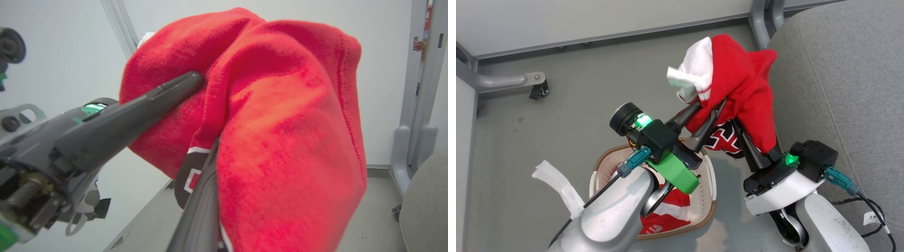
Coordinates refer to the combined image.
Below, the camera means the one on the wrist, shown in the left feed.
What's the distance from my viewpoint to the spot at pixel x=110, y=142? -> about 0.09 m
Which has the larger distance to the camera, the spot at pixel x=116, y=240 or the spot at pixel x=45, y=32? -> the spot at pixel x=116, y=240
Work out how far the spot at pixel x=110, y=235 is from the camera's viewpoint. -> about 0.61 m
Would you say the spot at pixel x=53, y=59 sits under 0.29 m away from the camera? -> nope
Work out how far the spot at pixel x=385, y=108 is from the camera's viewpoint. -> about 0.50 m
Where along the depth axis is the spot at pixel x=187, y=167, counting from the camera? -> about 0.09 m
Using depth, how far is the spot at pixel x=116, y=240 from the spot at pixel x=110, y=142? -> about 0.76 m
